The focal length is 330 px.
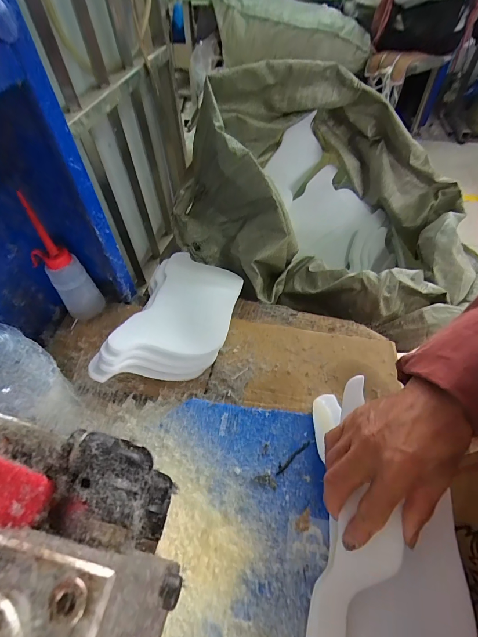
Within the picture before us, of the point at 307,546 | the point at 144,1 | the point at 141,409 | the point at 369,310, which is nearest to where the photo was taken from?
the point at 307,546

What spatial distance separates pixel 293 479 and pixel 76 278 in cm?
37.0

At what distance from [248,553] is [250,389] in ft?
0.558

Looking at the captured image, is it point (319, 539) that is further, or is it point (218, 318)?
point (218, 318)

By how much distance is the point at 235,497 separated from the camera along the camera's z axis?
34.7cm

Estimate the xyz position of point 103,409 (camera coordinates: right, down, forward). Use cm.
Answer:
(-17.2, 11.5, 42.0)

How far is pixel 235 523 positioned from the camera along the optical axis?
332 millimetres

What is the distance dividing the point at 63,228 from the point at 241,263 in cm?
26.4

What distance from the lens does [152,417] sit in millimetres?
402

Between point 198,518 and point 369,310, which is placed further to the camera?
point 369,310

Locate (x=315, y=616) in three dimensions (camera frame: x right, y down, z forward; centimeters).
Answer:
(6.3, 24.6, 27.2)

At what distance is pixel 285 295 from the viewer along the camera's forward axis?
56.9 centimetres

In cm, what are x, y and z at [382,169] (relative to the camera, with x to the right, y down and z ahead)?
(32.7, -33.9, 75.3)

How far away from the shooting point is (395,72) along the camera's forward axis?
5.462ft

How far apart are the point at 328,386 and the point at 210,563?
230 mm

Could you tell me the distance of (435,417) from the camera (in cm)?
26.4

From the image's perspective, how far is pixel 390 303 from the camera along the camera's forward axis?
0.541 meters

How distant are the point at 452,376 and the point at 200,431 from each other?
0.262m

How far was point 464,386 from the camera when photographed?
0.259 meters

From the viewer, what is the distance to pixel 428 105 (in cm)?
209.8

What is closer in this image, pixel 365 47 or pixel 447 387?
pixel 447 387

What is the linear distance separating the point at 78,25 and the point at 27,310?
1.479 ft

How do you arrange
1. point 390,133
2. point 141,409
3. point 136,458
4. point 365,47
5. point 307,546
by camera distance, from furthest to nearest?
point 365,47 > point 390,133 > point 141,409 > point 307,546 > point 136,458
